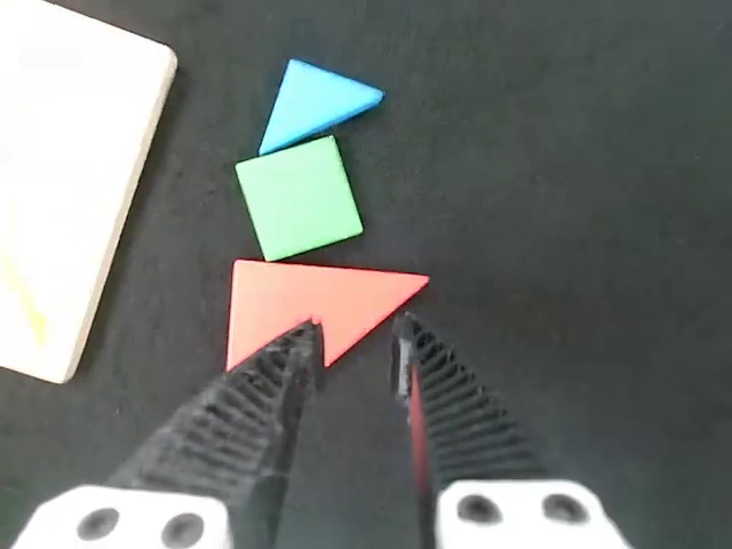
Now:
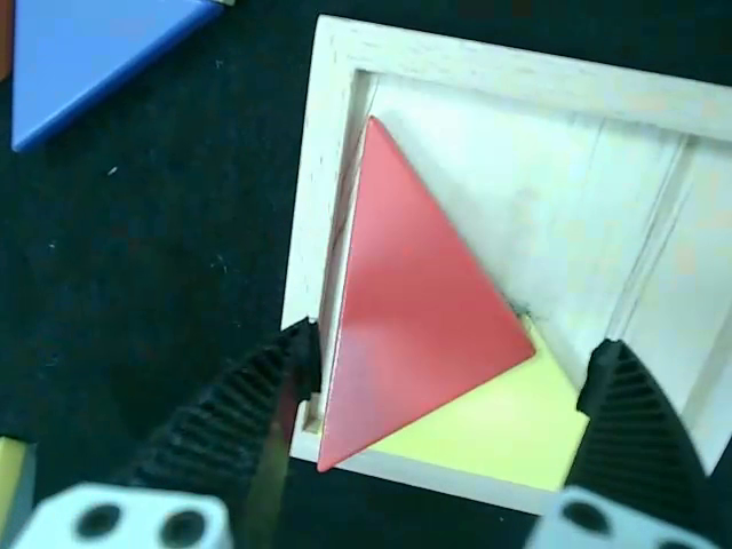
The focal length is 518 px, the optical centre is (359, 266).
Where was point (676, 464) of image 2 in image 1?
on the gripper
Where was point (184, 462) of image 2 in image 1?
on the gripper
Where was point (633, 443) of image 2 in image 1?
on the gripper
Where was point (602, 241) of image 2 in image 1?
[19, 114]
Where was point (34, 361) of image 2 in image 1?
out of view
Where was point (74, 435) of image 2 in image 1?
out of view
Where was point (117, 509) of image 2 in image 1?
on the gripper
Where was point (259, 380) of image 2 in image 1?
on the gripper
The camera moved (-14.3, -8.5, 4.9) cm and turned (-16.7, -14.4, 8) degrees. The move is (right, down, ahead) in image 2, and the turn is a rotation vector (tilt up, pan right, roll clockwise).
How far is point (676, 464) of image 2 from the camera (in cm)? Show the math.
Match in image 1: it moves with the camera, so can't triangulate
Depth ~ 8.7 cm
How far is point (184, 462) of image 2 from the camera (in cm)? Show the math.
Match in image 1: it moves with the camera, so can't triangulate
Depth ~ 8.6 cm
